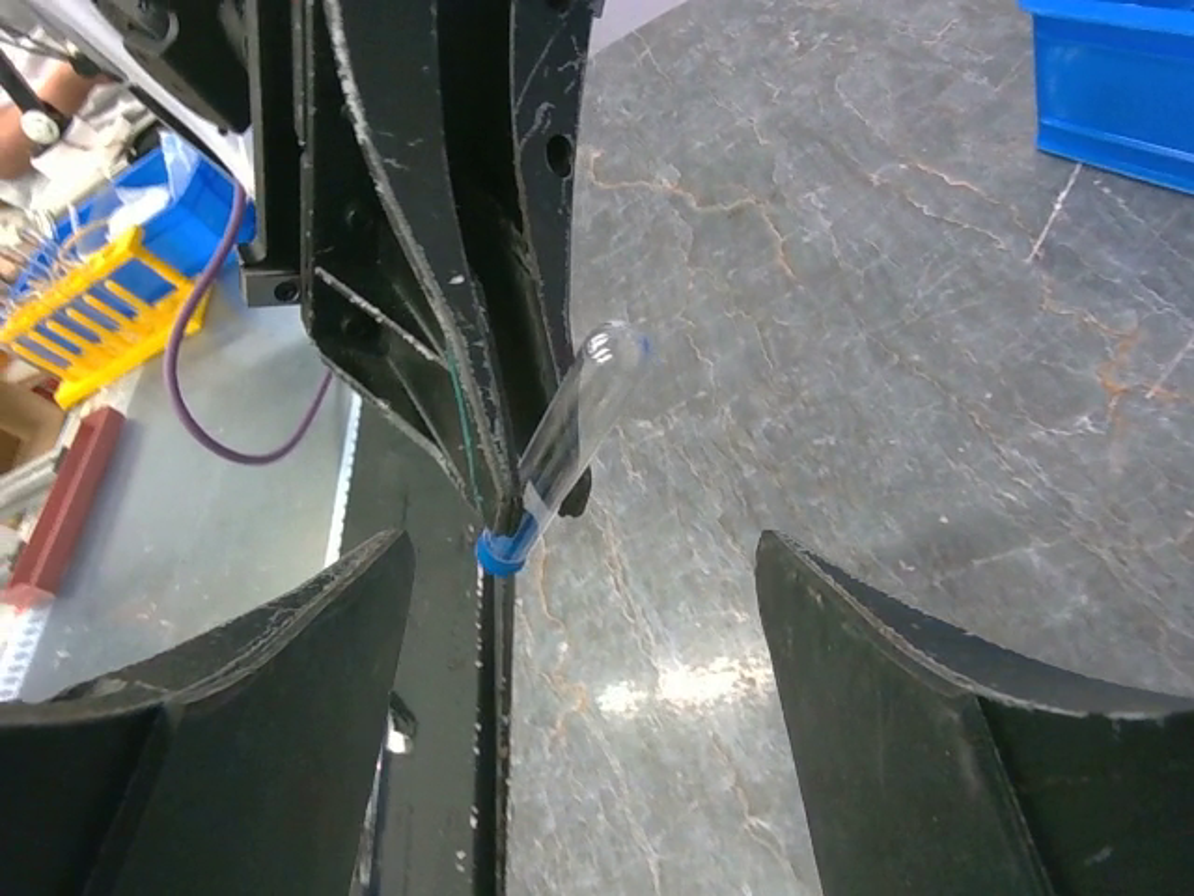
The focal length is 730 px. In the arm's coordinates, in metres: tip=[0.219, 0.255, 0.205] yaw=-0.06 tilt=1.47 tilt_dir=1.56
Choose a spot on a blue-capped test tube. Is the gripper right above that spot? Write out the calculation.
Blue-capped test tube: pixel (603, 378)
Going straight down, the gripper lands at: (805, 741)
Error right in the image: about 0.020 m (measured in the arm's xy plane; from this camera angle, the point appears left of the landing spot)
Error up in the image: about 0.015 m
Image right, in the arm's axes = (cos(yaw), sin(yaw)) = (cos(-0.06), sin(-0.06)) = (0.998, -0.060)
Image up, in the arm's axes = (-sin(yaw), cos(yaw)) = (0.060, 0.998)
Move = error right * image right + error up * image up = 0.020 * (0.998, -0.060) + 0.015 * (0.060, 0.998) = (0.021, 0.014) m
Goal = tip + move = (0.219, 0.255) + (0.021, 0.014) = (0.240, 0.269) m
Length of the move = sqrt(0.021^2 + 0.014^2) = 0.025 m
Lined up (within 0.02 m)? 0.025 >= 0.02, so no
